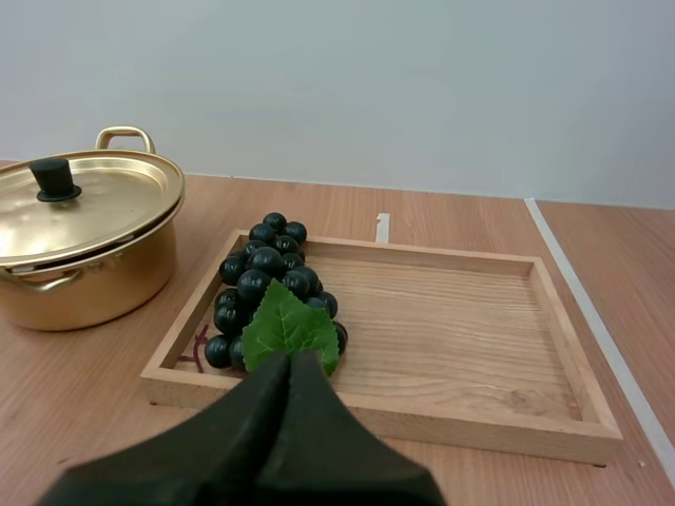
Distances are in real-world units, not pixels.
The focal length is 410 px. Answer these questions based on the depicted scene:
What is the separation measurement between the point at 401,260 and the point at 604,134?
267 mm

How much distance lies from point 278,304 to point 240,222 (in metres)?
0.210

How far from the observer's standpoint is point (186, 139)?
0.480 m

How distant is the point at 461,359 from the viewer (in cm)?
26.6

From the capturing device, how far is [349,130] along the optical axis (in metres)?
0.450

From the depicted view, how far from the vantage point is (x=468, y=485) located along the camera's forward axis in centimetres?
20.9

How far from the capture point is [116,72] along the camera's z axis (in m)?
0.441

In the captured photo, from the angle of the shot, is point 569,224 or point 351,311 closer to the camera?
point 351,311

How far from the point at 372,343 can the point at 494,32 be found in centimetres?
31.1

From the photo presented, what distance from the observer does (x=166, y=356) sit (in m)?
0.246

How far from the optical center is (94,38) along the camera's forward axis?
42.2cm

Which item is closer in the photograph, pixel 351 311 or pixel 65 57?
pixel 351 311

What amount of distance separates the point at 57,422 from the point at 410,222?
32.9 cm

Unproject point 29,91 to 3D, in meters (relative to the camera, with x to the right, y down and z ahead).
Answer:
(-0.359, -0.192, 0.468)

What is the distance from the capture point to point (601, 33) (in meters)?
0.367

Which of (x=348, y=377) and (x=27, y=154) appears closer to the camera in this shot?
(x=348, y=377)

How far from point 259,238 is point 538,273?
219mm

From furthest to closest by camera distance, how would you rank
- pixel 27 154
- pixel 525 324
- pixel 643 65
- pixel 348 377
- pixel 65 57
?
pixel 27 154
pixel 65 57
pixel 643 65
pixel 525 324
pixel 348 377

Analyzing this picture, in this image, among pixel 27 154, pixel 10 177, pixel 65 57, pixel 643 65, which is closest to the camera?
pixel 10 177

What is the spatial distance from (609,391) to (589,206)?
0.271 metres

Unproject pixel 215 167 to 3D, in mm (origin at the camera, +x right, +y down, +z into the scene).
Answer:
(-152, -110, 497)

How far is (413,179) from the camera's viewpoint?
0.474 meters

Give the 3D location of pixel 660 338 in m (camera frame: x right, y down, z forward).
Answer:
(0.235, 0.060, 0.296)
